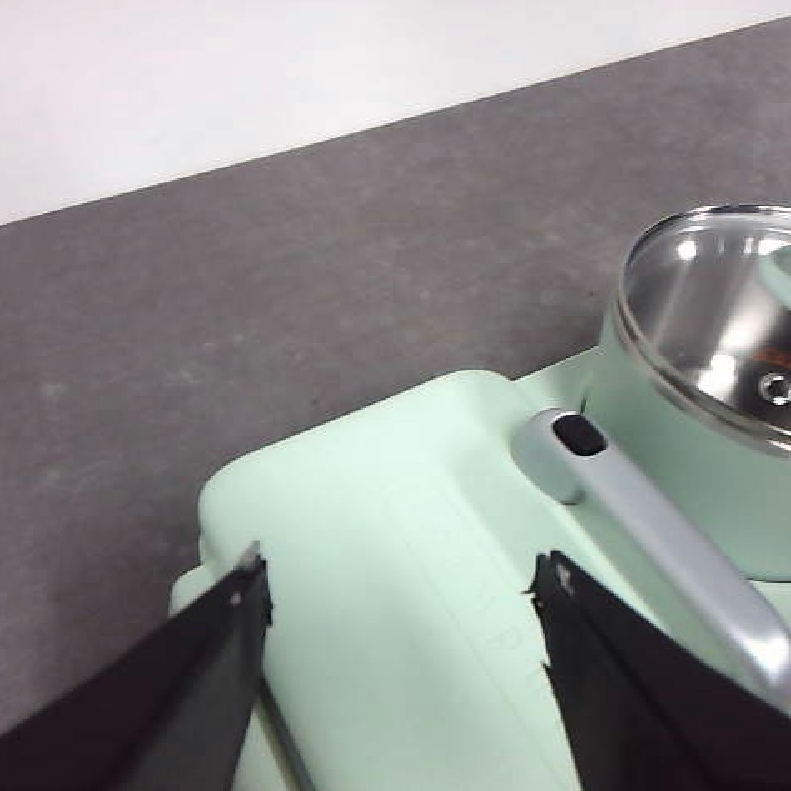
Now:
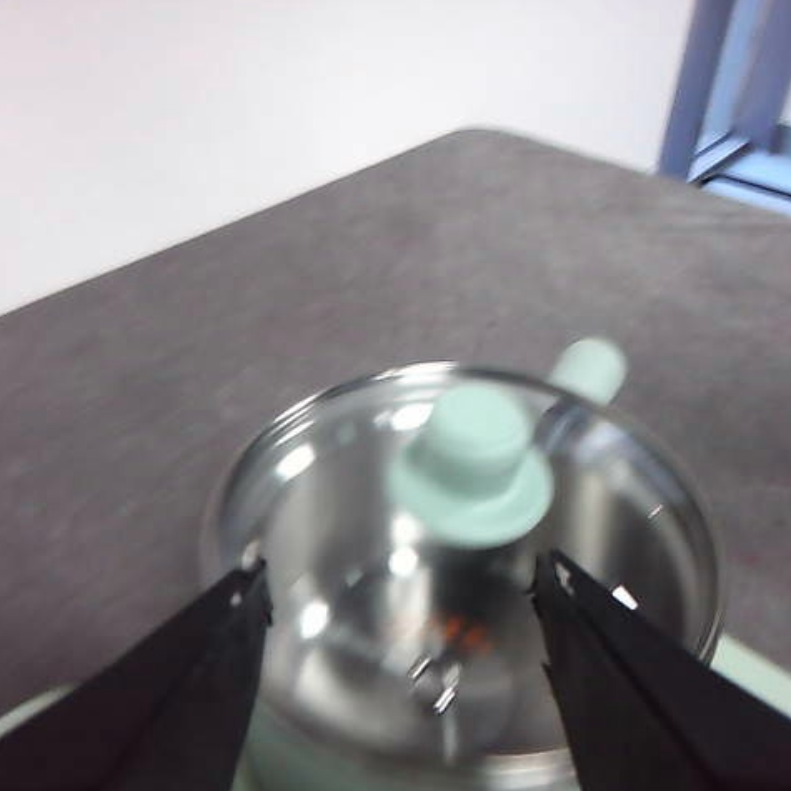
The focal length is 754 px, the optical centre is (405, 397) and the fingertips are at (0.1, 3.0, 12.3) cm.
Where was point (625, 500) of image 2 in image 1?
out of view
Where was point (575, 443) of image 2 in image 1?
out of view
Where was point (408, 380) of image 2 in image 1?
[772, 215]
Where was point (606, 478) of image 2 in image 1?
out of view
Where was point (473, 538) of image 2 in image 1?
out of view
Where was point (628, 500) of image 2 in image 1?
out of view
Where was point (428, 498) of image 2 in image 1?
[787, 286]
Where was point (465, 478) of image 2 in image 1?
out of view
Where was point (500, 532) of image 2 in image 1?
out of view
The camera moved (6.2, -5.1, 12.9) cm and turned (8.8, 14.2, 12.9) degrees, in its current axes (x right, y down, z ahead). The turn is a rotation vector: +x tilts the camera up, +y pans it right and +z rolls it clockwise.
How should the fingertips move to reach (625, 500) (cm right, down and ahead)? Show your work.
Same point in image 1: out of view, so can't triangulate
Estimated depth ≈ 26.4 cm
Right of the camera = (x - centre x) × depth / focal length = (625 - 405) × 26.4 / 754 = 7.7 cm
Down from the camera = (y - centre y) × depth / focal length = (500 - 397) × 26.4 / 754 = 3.6 cm
Offset = (right, down, depth) - fingertips = (7.7, 3.6, 26.4) - (0.1, 3.0, 12.3) = (7.6, 0.6, 14.1) cm
Between the fingers? no
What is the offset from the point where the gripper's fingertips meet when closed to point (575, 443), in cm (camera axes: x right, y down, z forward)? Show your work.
Same point in image 1: out of view, so can't triangulate
Estimated depth ≈ 27.7 cm
Right of the camera = (x - centre x) × depth / focal length = (575 - 405) × 27.7 / 754 = 6.2 cm
Down from the camera = (y - centre y) × depth / focal length = (443 - 397) × 27.7 / 754 = 1.7 cm
Offset = (right, down, depth) - fingertips = (6.2, 1.7, 27.7) - (0.1, 3.0, 12.3) = (6.1, -1.3, 15.4) cm
Between the fingers? no
